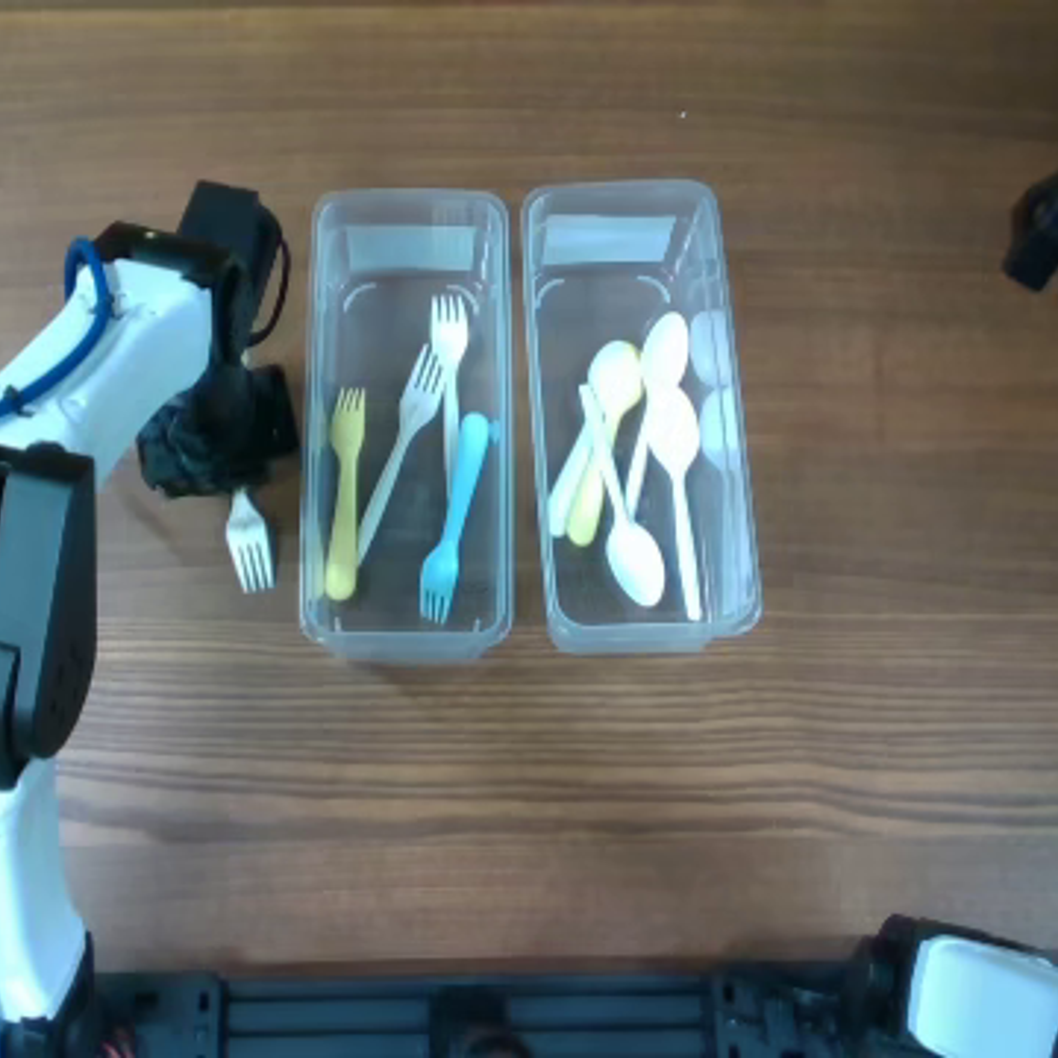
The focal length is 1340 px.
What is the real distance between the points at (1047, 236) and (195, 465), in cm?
49.3
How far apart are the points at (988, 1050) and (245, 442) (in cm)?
51.9
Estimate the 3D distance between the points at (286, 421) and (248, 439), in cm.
2.8
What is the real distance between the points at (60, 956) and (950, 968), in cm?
43.8
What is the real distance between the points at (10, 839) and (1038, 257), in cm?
51.7
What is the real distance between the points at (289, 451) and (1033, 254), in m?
0.436
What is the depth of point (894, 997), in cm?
70.0
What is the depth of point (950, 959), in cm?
65.3
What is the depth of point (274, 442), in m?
0.842
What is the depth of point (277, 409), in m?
0.851
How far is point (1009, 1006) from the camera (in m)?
0.582
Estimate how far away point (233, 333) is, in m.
0.706
